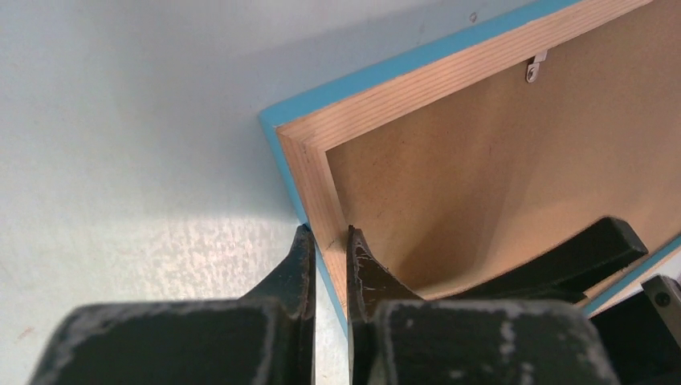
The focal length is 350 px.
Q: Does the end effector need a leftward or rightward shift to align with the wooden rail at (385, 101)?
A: Right
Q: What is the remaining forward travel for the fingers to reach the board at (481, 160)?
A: 1.8 in
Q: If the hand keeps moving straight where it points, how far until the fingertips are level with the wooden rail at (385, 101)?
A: 1.0 in
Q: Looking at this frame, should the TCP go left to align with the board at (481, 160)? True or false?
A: False
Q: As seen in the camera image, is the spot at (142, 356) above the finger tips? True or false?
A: False
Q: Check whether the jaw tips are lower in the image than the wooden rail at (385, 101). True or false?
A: True
